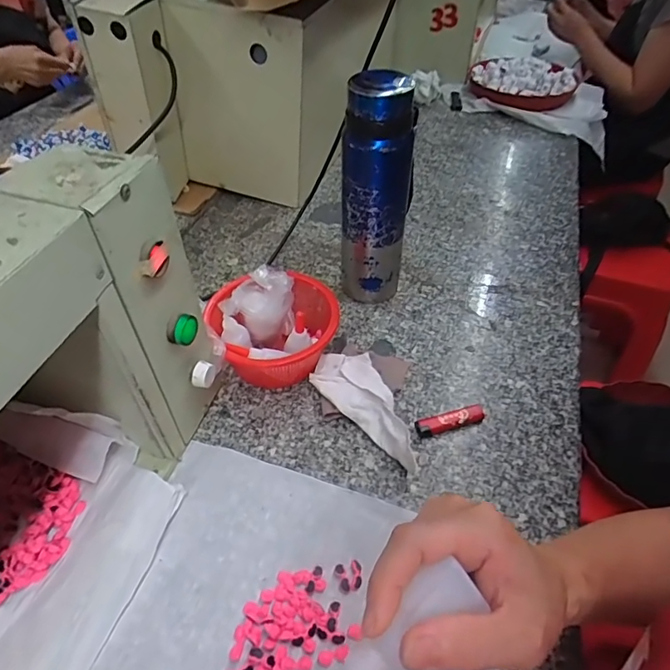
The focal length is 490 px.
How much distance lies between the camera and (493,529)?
225 mm

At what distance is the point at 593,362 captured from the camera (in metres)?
1.62

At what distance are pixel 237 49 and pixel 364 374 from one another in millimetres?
488

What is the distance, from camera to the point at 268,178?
2.699 feet

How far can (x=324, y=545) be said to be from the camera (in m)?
0.45

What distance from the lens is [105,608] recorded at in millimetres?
407

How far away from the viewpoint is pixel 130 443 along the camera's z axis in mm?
488

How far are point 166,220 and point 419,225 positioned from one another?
0.49m

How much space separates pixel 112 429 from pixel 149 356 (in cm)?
10.9

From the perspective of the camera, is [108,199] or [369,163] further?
[369,163]

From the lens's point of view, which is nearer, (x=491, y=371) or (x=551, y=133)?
(x=491, y=371)

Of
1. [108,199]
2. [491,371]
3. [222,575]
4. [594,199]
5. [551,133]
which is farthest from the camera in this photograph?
[594,199]

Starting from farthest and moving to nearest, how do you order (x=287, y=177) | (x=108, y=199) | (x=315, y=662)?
(x=287, y=177) > (x=315, y=662) > (x=108, y=199)

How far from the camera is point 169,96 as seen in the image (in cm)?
71.3

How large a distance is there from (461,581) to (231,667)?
0.26 meters

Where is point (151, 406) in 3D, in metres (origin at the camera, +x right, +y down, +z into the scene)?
(-0.161, 0.062, 0.434)

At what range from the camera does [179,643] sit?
395 mm

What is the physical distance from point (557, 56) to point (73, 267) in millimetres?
1314

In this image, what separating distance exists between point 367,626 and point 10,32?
4.832 feet

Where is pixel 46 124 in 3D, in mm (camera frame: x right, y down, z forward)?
(-621, -454, 1064)

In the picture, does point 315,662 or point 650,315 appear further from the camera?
point 650,315

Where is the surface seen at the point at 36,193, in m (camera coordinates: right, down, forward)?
(-0.194, -0.092, 0.320)

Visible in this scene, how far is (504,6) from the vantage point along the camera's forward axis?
1390mm
